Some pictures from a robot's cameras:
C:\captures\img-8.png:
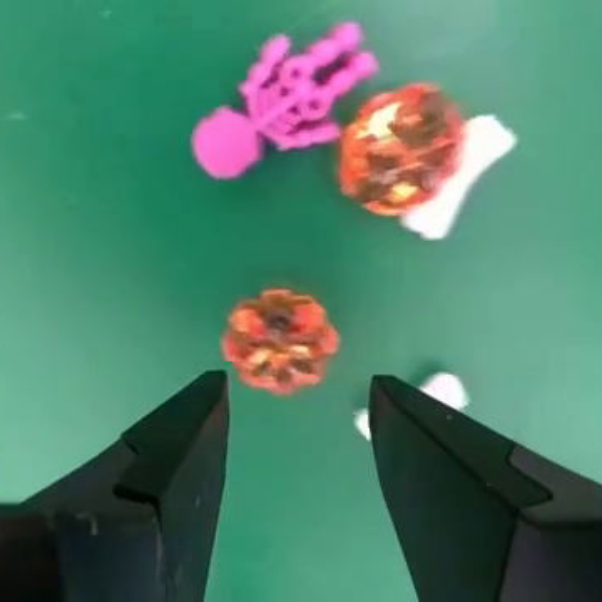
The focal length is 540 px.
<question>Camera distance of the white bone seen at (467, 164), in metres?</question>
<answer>0.095</answer>
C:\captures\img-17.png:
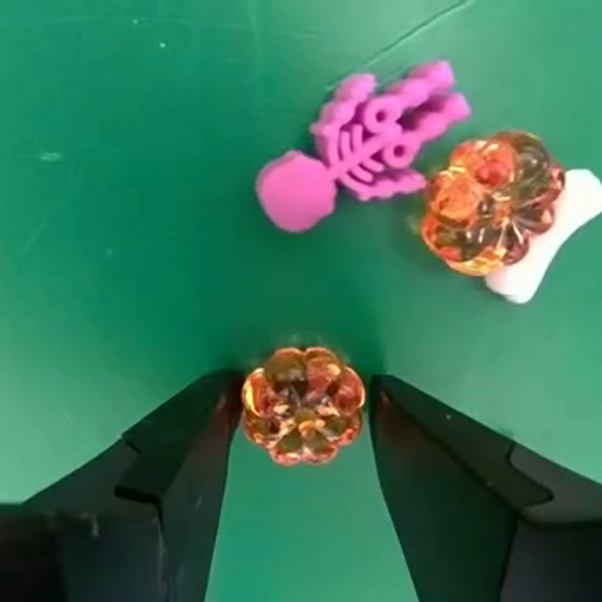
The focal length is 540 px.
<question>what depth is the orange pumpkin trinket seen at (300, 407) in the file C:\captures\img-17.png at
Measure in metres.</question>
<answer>0.093</answer>
